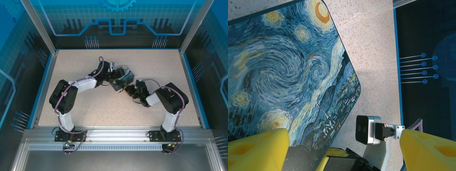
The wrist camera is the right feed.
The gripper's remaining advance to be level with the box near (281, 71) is 0.03 m.
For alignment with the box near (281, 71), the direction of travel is left.
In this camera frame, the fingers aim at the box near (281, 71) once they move up.
